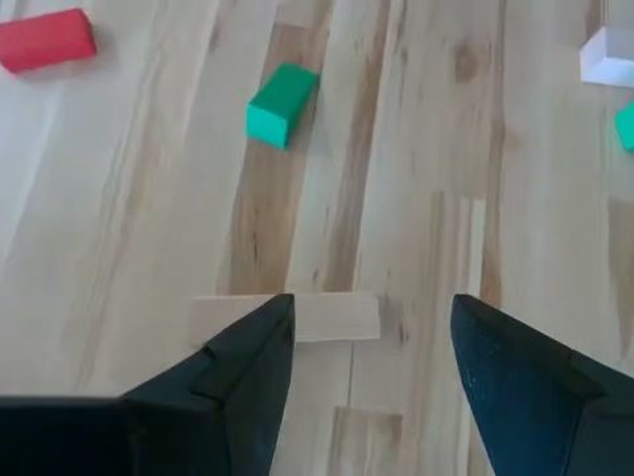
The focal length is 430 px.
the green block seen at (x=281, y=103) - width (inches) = 1.3
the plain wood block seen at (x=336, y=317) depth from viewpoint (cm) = 27.4
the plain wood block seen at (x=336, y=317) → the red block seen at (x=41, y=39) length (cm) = 28.0
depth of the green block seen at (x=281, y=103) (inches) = 11.6
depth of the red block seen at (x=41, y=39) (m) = 0.294
